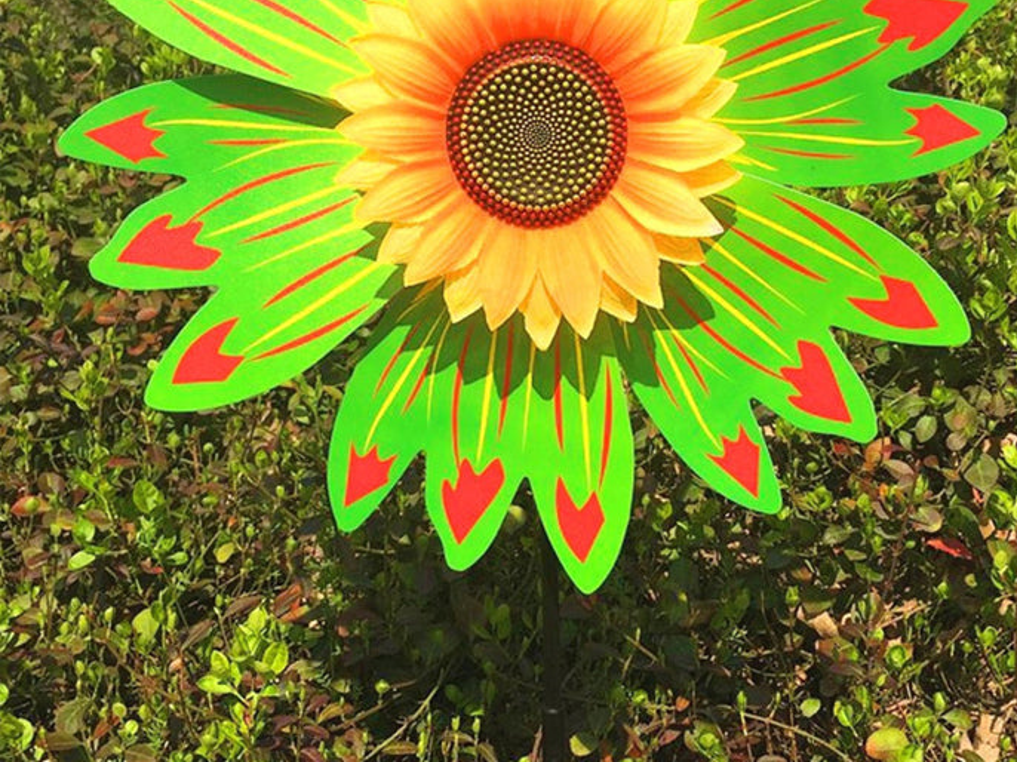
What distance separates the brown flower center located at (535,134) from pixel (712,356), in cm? My estimate is 11.9 centimeters.
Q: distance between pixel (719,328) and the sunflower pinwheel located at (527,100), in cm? Around 12.4 centimeters, point to point.
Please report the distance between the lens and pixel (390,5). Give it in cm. I'd estimate 68.3 centimeters.
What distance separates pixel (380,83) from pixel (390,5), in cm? 3.2 centimeters
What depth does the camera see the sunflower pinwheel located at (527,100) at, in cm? Approximately 67.1 centimeters.
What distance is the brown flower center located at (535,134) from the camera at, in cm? Maybe 67.0 centimeters.
